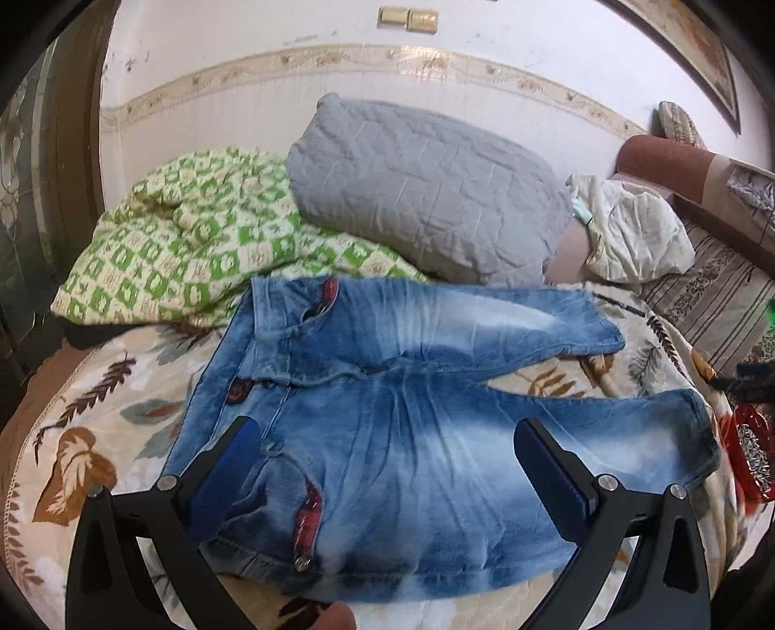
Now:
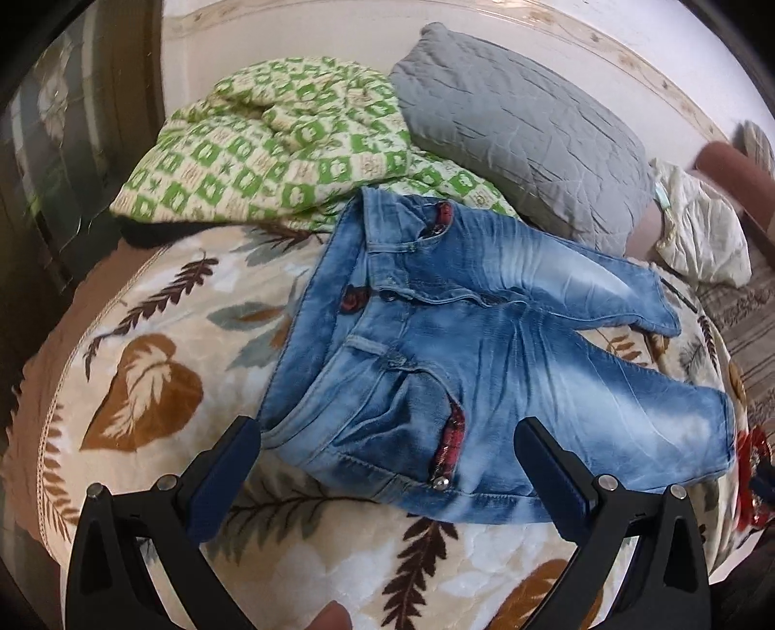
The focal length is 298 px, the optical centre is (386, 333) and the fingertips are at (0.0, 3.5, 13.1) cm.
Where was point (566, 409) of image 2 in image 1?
[466, 470]
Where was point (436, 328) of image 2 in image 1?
[309, 410]
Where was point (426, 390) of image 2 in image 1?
[281, 474]
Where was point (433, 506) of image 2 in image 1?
[300, 586]
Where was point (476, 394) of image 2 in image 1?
[345, 472]
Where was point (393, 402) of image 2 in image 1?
[254, 486]
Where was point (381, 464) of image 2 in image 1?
[244, 544]
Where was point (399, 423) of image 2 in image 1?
[259, 505]
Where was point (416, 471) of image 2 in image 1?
[277, 552]
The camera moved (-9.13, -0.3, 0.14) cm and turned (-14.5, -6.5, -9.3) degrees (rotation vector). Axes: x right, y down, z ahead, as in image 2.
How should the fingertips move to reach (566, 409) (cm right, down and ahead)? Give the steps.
In image 1: (466, 470)
Lens distortion: too large to triangulate
Depth ~ 23.5 cm
Right of the camera ~ 16.9 cm
Down from the camera ~ 7.1 cm
From the fingertips = (right, down, depth) - fingertips = (16.9, 7.1, 23.5) - (0.0, 3.5, 13.1) = (16.9, 3.6, 10.4) cm
Would closing now pinch that exact spot? no
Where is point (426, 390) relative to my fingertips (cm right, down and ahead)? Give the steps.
In image 1: (281, 474)
Lens distortion: too large to triangulate
Depth ~ 20.6 cm
Right of the camera ~ 2.8 cm
Down from the camera ~ 4.1 cm
From the fingertips = (right, down, depth) - fingertips = (2.8, 4.1, 20.6) - (0.0, 3.5, 13.1) = (2.8, 0.6, 7.5) cm
Would closing now pinch that exact spot? no
